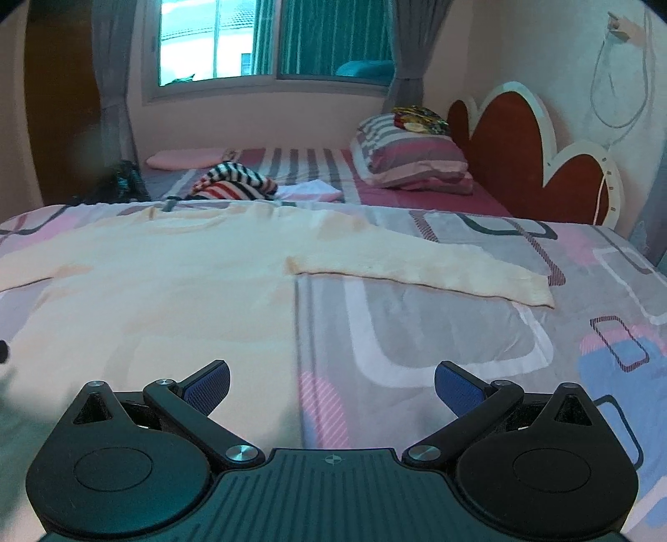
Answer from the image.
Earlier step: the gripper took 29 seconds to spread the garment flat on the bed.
- From the camera's viewpoint, is the bed located at (479, 333) closer in than the spot located at (411, 160)? Yes or no?
- Yes.
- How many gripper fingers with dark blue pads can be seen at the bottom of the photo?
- There are two gripper fingers with dark blue pads.
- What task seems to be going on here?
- Folding a shirt
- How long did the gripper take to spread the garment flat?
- 29 seconds
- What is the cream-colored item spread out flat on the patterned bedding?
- It is a long-sleeved shirt.
- Check whether the distance from the camera to the red headboard located at (533, 166) is below 80 inches. Yes or no?
- Yes.
